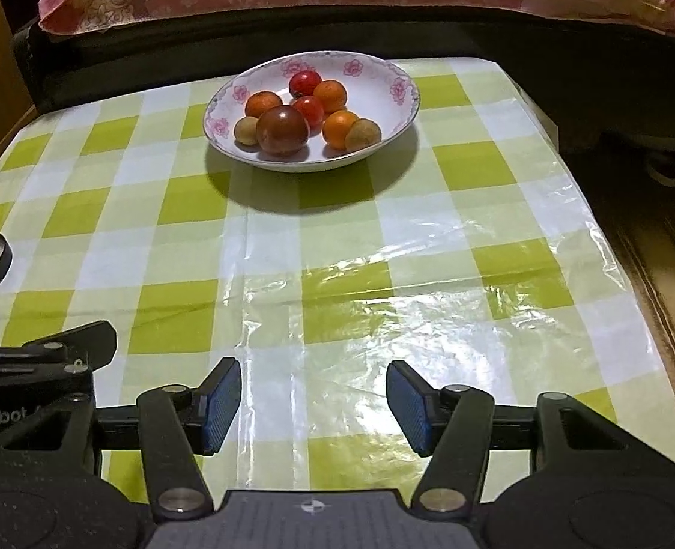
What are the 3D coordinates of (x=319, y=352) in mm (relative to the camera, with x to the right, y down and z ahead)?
(-10, 44, 249)

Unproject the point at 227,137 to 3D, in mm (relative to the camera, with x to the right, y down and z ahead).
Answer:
(-93, -117, 358)

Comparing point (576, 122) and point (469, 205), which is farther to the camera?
point (576, 122)

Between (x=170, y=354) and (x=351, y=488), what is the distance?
13.2cm

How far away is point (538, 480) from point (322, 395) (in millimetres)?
182

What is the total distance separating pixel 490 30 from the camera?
0.414 meters

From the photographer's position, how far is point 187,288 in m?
0.282

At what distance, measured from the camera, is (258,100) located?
1.176ft

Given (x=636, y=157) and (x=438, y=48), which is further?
(x=636, y=157)

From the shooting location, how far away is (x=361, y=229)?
1.001 ft

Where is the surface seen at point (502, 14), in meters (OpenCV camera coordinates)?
(0.187, -0.285, 0.405)

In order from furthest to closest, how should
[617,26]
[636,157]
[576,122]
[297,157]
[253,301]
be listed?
[636,157], [576,122], [617,26], [297,157], [253,301]

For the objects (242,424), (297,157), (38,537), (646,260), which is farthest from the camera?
(646,260)

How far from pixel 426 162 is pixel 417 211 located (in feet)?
0.185

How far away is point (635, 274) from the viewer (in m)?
0.587

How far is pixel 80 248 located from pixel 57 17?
1.005 feet

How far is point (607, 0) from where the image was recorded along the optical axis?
1.229 ft

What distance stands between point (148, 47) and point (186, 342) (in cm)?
36.3

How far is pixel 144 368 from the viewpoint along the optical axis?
0.246m

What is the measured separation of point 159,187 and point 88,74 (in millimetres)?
228

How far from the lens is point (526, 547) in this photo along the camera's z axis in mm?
43

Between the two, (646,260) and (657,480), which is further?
(646,260)

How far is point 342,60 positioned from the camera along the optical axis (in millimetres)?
402
